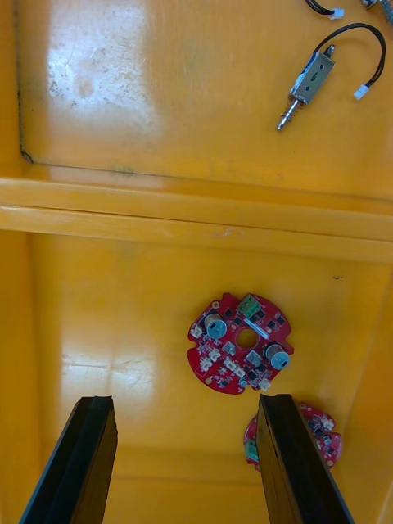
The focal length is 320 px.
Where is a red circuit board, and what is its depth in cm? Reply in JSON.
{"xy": [223, 364], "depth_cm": 27.5}
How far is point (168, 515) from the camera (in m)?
0.321
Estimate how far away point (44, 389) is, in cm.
29.8
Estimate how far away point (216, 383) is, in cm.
28.1
